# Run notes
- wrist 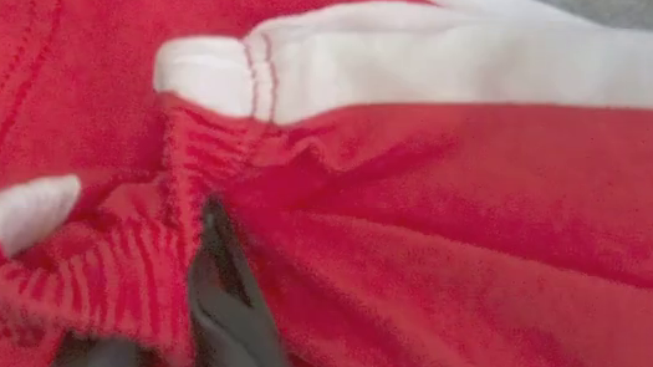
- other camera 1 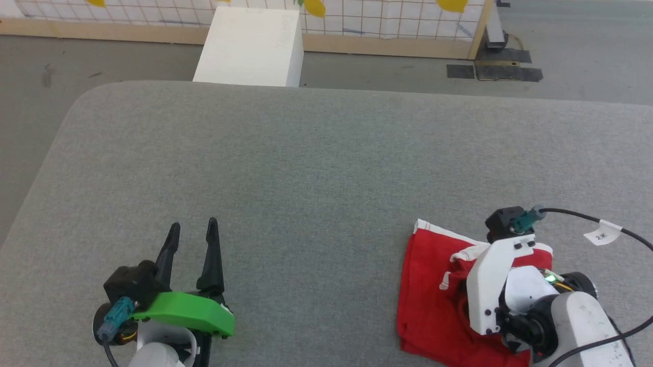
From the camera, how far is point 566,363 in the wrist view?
About 0.122 m.
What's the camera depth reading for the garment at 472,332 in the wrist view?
About 0.122 m.
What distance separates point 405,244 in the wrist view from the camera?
About 0.121 m.
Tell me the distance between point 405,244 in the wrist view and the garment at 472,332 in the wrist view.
About 0.019 m.
